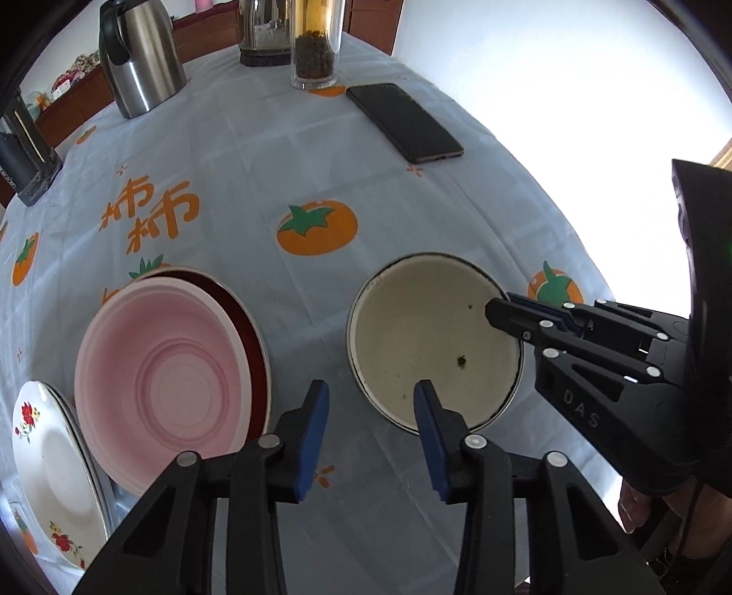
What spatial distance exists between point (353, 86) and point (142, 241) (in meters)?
0.309

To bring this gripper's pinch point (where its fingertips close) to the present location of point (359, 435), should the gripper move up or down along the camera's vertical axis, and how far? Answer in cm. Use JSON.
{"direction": "down", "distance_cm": 4.3}

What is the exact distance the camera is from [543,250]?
240mm

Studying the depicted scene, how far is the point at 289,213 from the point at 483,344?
0.177 metres

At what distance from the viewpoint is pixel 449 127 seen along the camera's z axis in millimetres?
281

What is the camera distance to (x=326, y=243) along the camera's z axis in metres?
0.208

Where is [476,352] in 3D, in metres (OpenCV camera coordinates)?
(0.067, 0.023, 0.166)

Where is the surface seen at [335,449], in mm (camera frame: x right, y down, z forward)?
(-22, 86, 166)

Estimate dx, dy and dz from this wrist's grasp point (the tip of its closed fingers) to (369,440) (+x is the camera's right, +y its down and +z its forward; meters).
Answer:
(0.001, 0.047, 0.040)

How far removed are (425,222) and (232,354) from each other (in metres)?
0.182

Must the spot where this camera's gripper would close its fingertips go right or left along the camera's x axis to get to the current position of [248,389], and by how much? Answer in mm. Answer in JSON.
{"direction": "left", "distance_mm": 54}

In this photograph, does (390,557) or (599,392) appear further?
(390,557)

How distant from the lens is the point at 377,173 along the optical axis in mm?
238

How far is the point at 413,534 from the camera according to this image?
0.499 feet

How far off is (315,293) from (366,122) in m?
0.214

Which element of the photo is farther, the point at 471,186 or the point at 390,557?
the point at 471,186

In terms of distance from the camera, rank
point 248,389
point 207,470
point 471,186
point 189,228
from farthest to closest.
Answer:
point 471,186 → point 189,228 → point 248,389 → point 207,470

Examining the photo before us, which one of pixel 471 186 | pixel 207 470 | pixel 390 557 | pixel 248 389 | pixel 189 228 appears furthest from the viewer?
pixel 471 186

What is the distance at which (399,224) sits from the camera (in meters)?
0.222

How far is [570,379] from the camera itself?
8.2 centimetres

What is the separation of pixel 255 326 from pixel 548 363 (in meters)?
0.130

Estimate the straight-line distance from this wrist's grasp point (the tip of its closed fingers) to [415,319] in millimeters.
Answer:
63

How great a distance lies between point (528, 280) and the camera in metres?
0.225

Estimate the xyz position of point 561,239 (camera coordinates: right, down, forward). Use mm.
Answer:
(213, -84, 250)

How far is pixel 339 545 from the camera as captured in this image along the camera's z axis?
144 millimetres

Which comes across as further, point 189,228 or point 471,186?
point 471,186

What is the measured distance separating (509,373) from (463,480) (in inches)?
4.04
